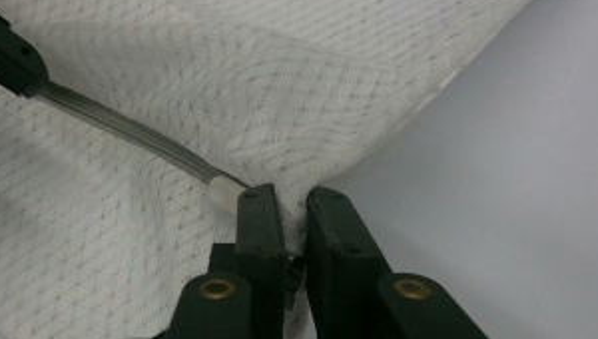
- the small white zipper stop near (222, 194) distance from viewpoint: 0.14 metres
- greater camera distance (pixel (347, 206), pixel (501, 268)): pixel (501, 268)
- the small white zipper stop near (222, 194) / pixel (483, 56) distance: 0.13 metres
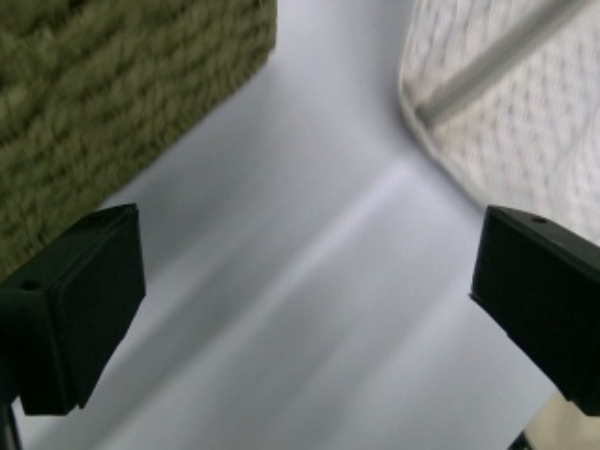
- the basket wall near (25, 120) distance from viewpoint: 0.09 metres
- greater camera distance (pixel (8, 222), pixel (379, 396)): pixel (379, 396)
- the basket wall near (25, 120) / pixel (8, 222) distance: 0.03 metres
